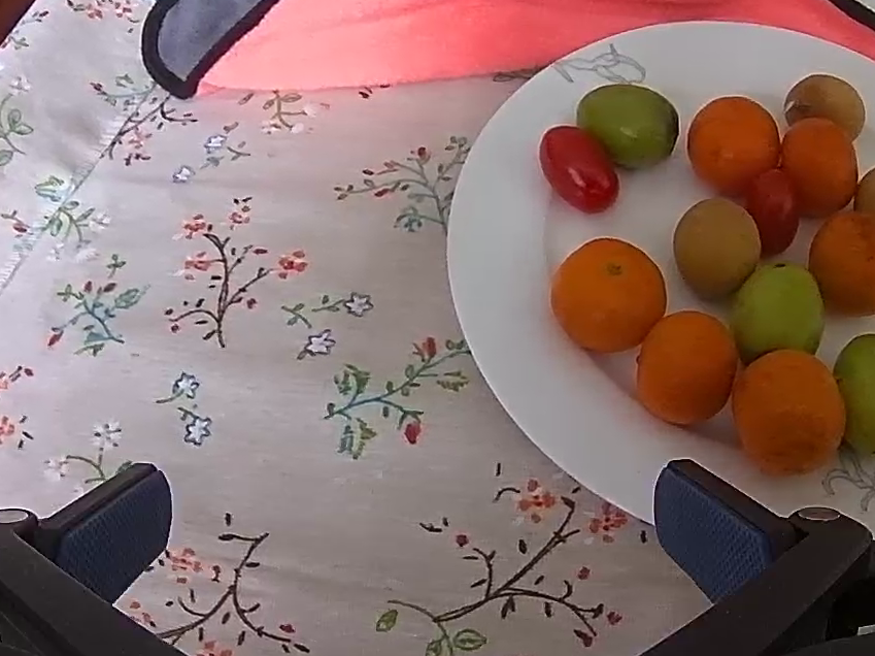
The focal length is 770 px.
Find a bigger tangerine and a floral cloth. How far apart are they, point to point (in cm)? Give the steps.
Bigger tangerine: pixel (610, 286), depth ≈ 20.6 cm
Floral cloth: pixel (106, 272), depth ≈ 27.6 cm
Gap in the image plane ≈ 17.1 cm
Depth gap = 27.6 − 20.6 = 7.0 cm
Straight-line distance = √(gap in the image plane² + depth gap²) = √(17.1² + 7.0²) = 18.5 cm
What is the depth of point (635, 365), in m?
0.215
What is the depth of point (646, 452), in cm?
19.6
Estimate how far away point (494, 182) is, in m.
0.252
